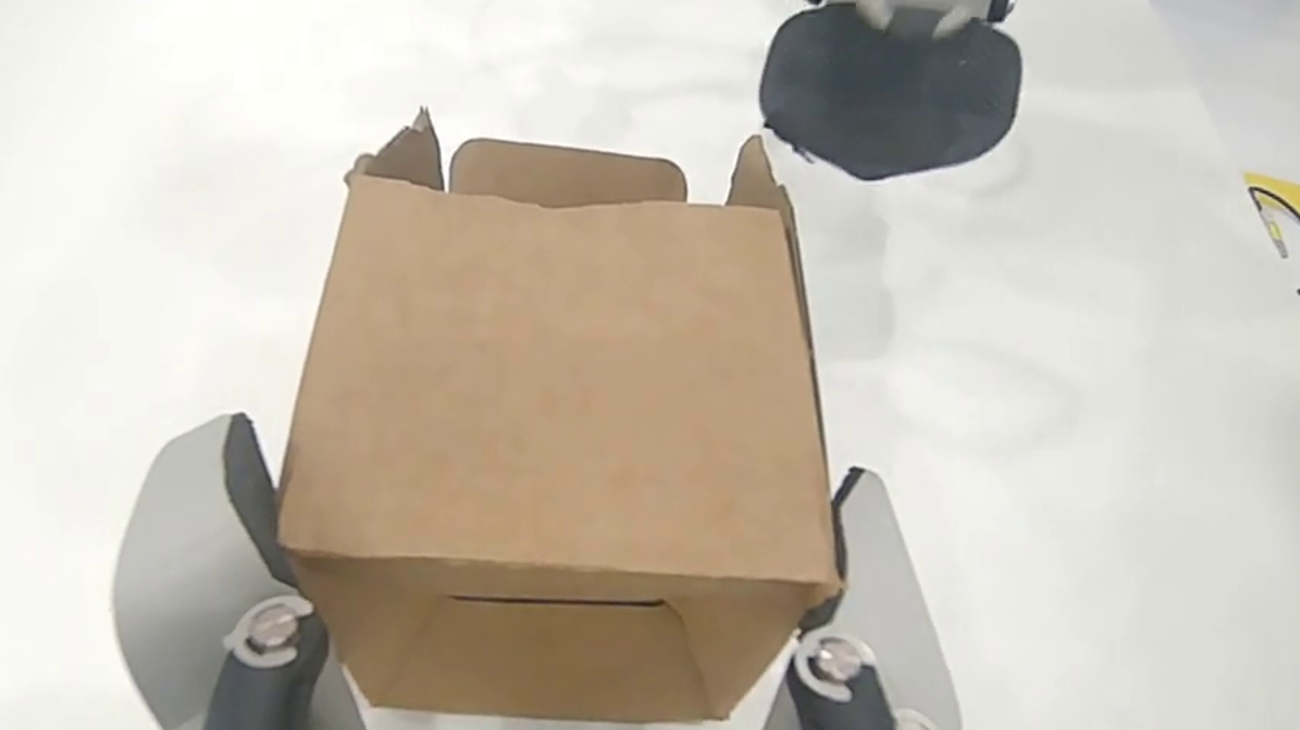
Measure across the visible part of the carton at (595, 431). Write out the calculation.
True size ~ 7.6 cm
Edges: (291, 431), (822, 431)
Apparent size = 822 - 291 = 531 px
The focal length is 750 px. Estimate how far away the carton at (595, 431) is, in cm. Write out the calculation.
Distance from the camera = focal length * true size / apparent size = 750 * 7.6 / 531 = 10.7 cm
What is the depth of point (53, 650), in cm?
16.9
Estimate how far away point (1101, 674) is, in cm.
18.4
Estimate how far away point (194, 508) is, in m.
0.093
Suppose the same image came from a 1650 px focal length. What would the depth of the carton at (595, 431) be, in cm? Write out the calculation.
Distance from the camera = focal length * true size / apparent size = 1650 * 7.6 / 531 = 23.6 cm
